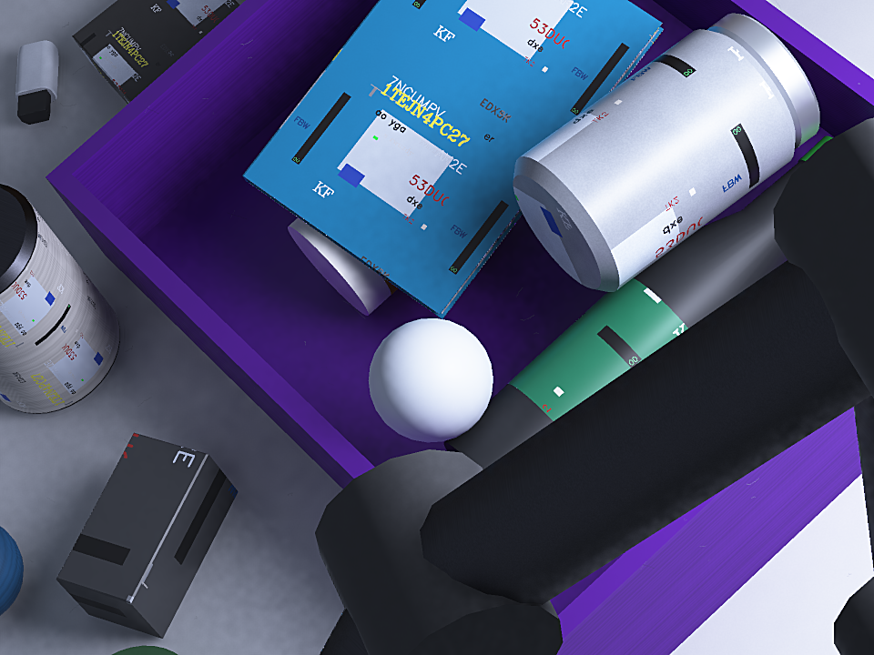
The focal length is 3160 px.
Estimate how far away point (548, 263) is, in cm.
155.0
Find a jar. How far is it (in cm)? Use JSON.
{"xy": [665, 151], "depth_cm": 141.8}
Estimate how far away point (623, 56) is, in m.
1.520
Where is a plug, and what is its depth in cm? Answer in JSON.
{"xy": [36, 81], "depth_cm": 170.6}
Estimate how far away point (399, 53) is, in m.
1.538
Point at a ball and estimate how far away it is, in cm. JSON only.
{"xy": [431, 380], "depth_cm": 141.5}
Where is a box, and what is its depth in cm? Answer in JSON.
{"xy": [147, 535], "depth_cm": 149.7}
